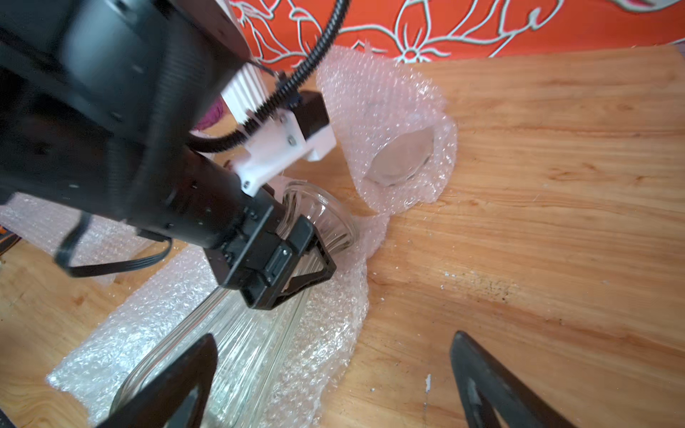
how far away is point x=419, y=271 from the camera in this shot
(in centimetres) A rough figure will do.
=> 26 cm
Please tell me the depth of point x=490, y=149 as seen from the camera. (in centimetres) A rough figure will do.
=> 33 cm
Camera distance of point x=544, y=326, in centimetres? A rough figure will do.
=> 21 cm
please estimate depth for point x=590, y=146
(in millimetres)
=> 299 mm
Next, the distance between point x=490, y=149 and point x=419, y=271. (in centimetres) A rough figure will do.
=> 20 cm
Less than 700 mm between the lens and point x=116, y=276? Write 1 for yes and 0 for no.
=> 1
